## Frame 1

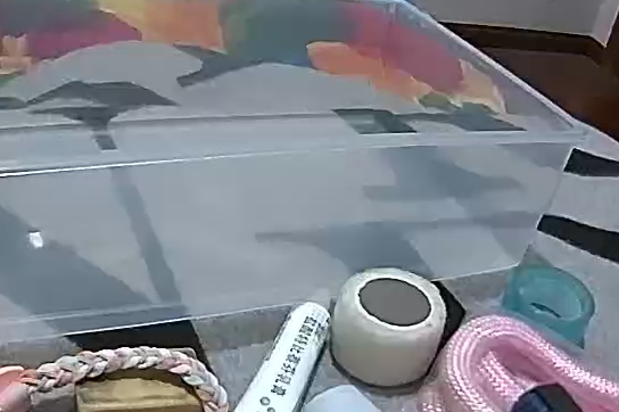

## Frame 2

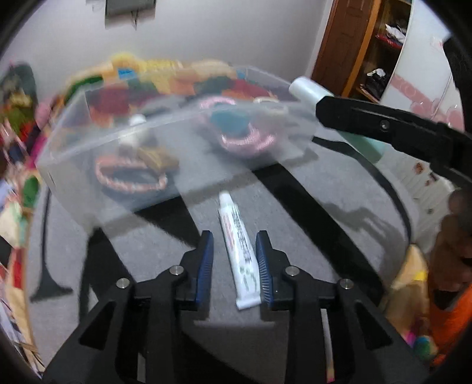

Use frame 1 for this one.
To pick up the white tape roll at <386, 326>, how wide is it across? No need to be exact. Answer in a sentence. The white tape roll at <386, 326> is roughly 4cm across.
